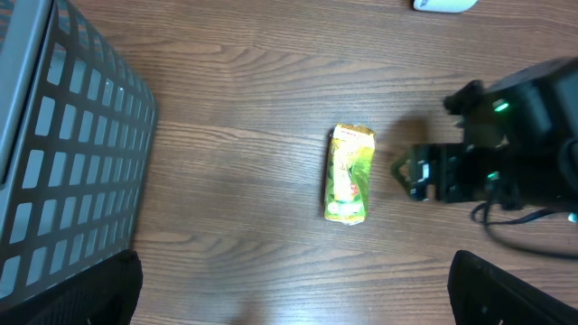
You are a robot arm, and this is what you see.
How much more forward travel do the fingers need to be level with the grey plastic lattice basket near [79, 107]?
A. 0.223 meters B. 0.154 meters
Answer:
B
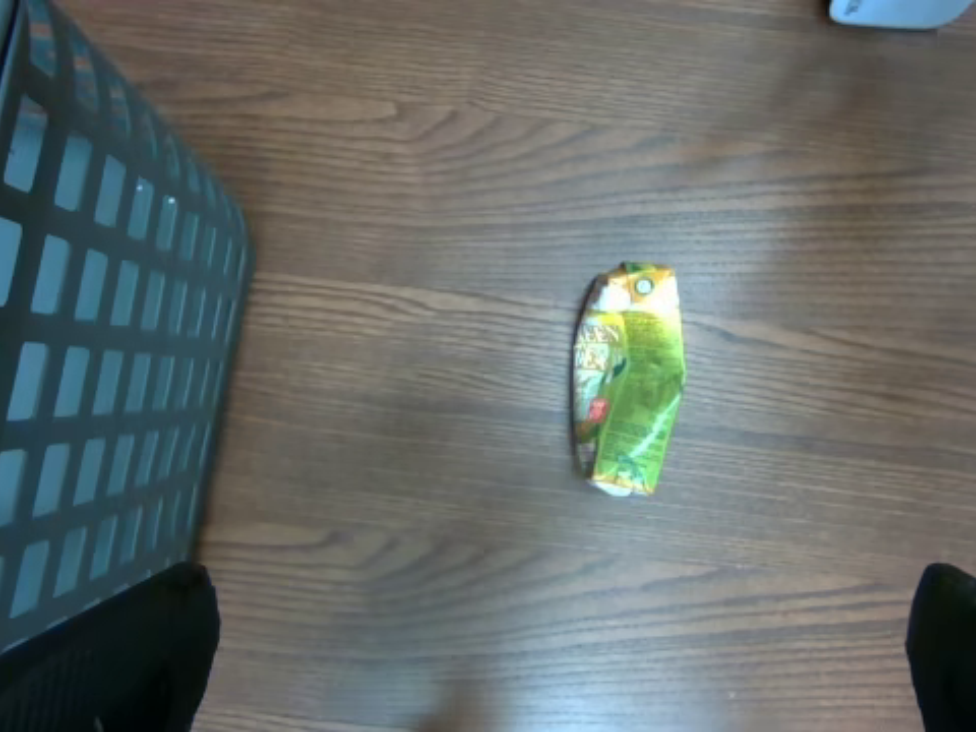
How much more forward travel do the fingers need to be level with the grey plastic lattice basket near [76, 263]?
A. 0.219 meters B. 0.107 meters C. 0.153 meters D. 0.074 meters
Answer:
C
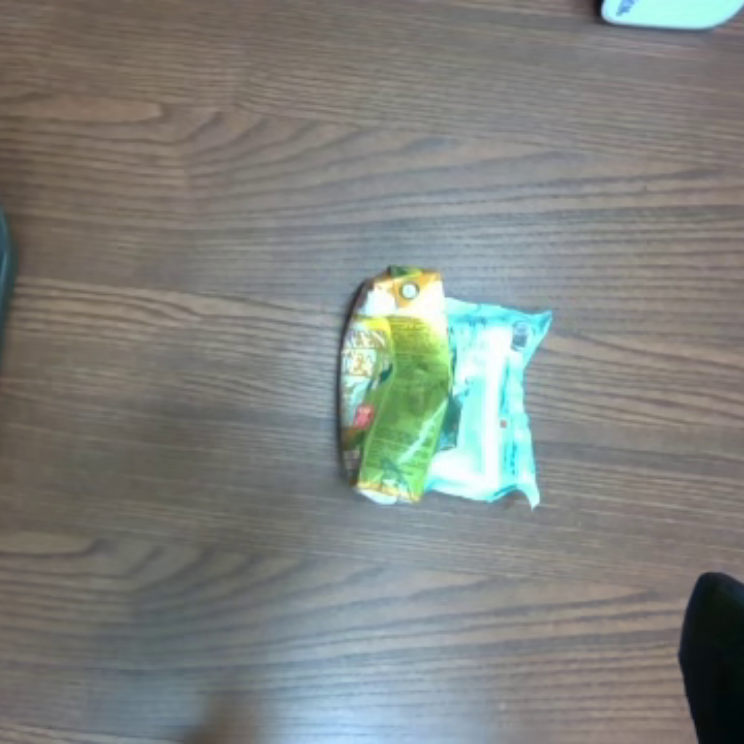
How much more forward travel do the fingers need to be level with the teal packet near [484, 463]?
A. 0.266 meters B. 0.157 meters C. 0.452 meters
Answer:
A
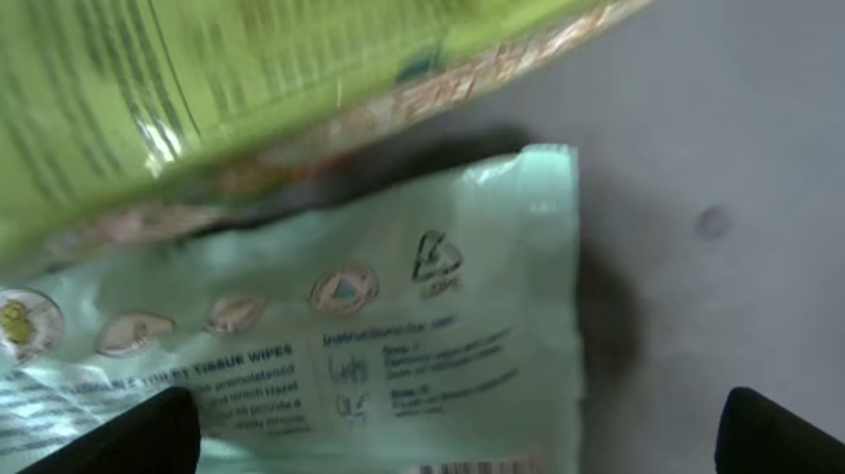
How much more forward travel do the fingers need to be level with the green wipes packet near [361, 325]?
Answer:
0.013 meters
